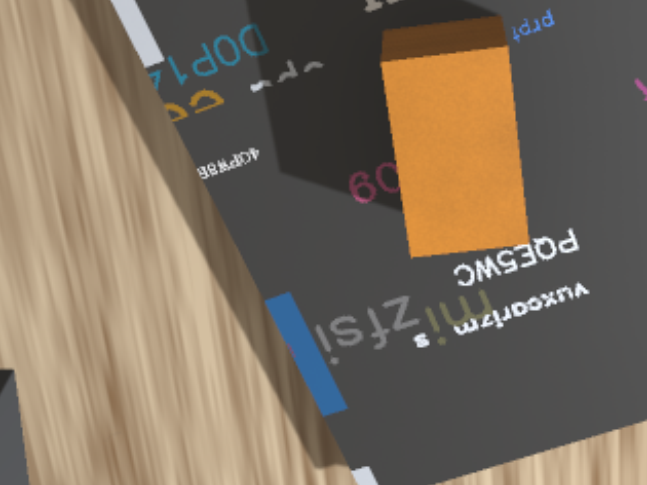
1. Depth reading at the block @ <454, 136> (mm)? Roughly is fine.
242
2. Is pixel <253, 173> in excess of 360 millimetres from the lens?
no
3. What distance separates pixel <549, 159> from the camera (mm)? Roughly is fine.
264
4. Work out how far pixel <107, 72> is from the camera's viewpoint. Use mm. Roughly is fine.
272
5. If I'm looking through this camera, how far away is pixel <366, 350> (mm)? Roughly is fine.
292
6. Find out if pixel <29, 372> is farther than 400 millimetres from the camera
no
